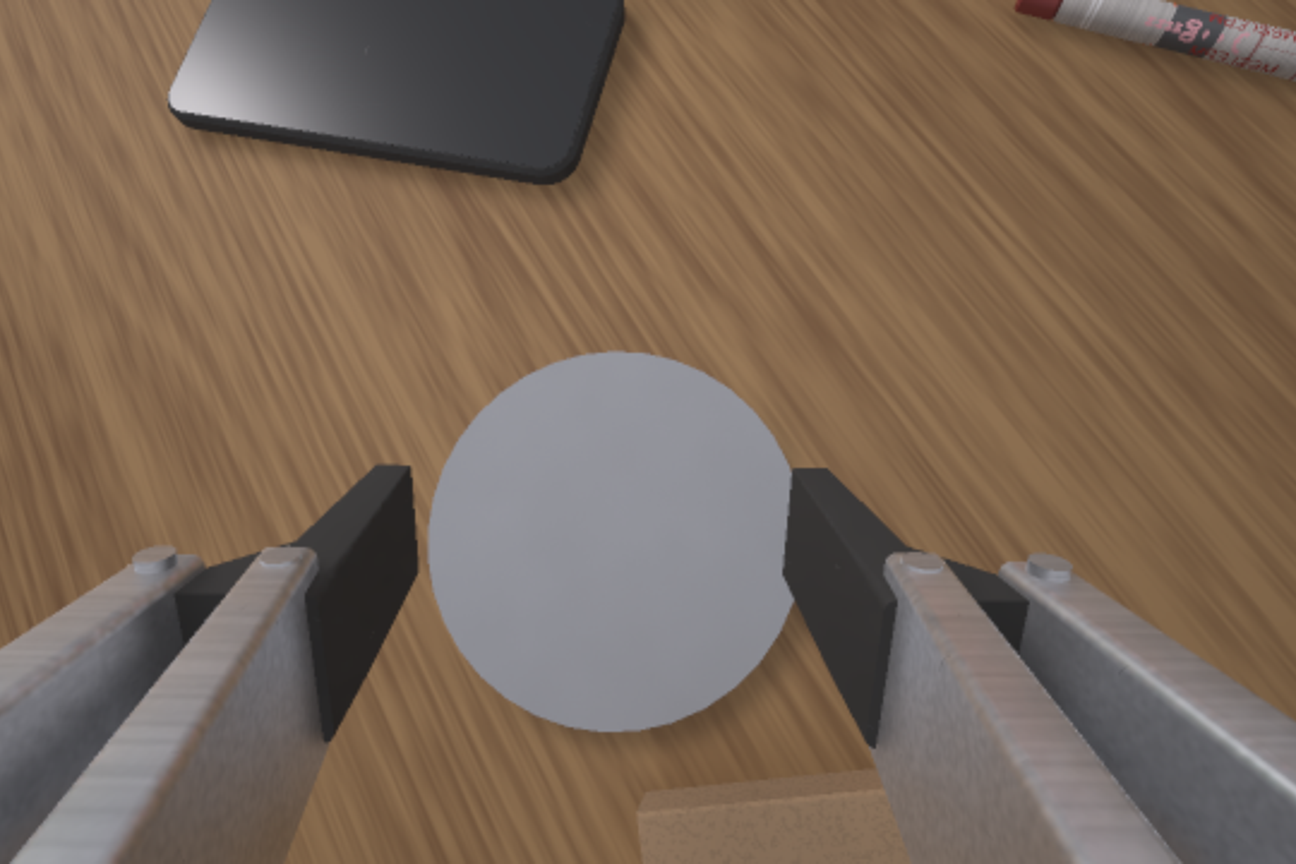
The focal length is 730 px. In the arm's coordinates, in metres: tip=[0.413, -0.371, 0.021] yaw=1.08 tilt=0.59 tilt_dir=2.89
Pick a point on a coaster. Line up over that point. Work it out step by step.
Coaster: at (613, 541)
Spot straight below the gripper: (640, 557)
Offset right in the image ≈ -0.007 m
Offset up in the image ≈ 0.004 m
Image right, in the arm's axes = (cos(yaw), sin(yaw)) = (cos(1.08), sin(1.08)) = (0.471, 0.882)
Image up, in the arm's axes = (-sin(yaw), cos(yaw)) = (-0.882, 0.471)
Move = offset right × image right + offset up × image up = -0.007 × (0.471, 0.882) + 0.004 × (-0.882, 0.471) = (-0.007, -0.004) m
Goal = tip + move = (0.413, -0.371) + (-0.007, -0.004) = (0.406, -0.375) m
Length of the move = √((-0.007)² + (-0.004)²) = 0.008 m
Lined up already (within 0.02 m)? 0.008 < 0.02, so yes
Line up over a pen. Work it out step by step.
Pen: at (1215, 39)
Spot straight below the gripper: (640, 557)
Offset right in the image ≈ 0.160 m
Offset up in the image ≈ 0.139 m
Image right, in the arm's axes = (cos(yaw), sin(yaw)) = (cos(1.08), sin(1.08)) = (0.471, 0.882)
Image up, in the arm's axes = (-sin(yaw), cos(yaw)) = (-0.882, 0.471)
Move = offset right × image right + offset up × image up = 0.160 × (0.471, 0.882) + 0.139 × (-0.882, 0.471) = (-0.047, 0.207) m
Goal = tip + move = (0.413, -0.371) + (-0.047, 0.207) = (0.366, -0.164) m
Length of the move = √((-0.047)² + 0.207²) = 0.212 m
Lined up already (within 0.02 m)? 0.212 ≥ 0.02, so no
